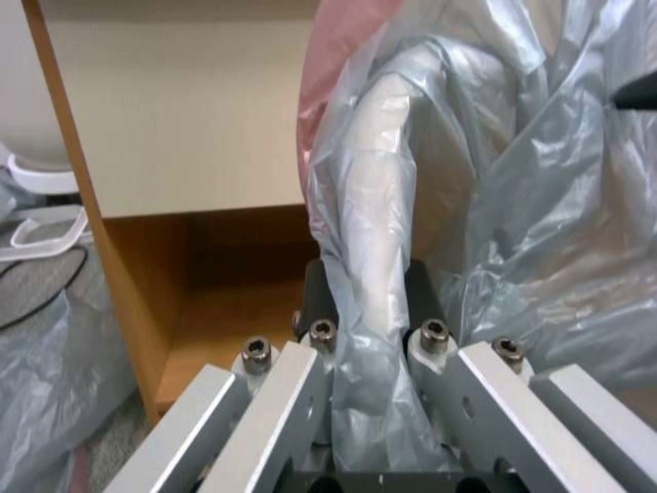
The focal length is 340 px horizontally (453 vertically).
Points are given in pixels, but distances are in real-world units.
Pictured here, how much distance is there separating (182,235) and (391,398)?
1.807 ft

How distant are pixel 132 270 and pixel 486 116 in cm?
38.7

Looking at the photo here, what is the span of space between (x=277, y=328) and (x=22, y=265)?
0.64m

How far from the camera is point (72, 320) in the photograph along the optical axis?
0.45 meters

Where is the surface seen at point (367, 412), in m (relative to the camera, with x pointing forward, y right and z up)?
(0.088, 0.010, -0.033)

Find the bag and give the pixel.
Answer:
(369, 294)

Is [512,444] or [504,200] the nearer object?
[512,444]

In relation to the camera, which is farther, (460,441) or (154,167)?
(154,167)

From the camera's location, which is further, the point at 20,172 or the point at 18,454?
the point at 20,172

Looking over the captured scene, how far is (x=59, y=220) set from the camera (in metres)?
0.85

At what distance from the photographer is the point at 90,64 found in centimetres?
27.1

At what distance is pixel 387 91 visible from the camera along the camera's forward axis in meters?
0.12

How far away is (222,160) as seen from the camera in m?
0.32

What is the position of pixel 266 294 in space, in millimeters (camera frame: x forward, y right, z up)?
(582, -108, -63)

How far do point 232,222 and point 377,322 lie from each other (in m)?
0.61

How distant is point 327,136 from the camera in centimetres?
13.1

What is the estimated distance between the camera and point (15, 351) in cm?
49.0

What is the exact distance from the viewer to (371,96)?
117mm
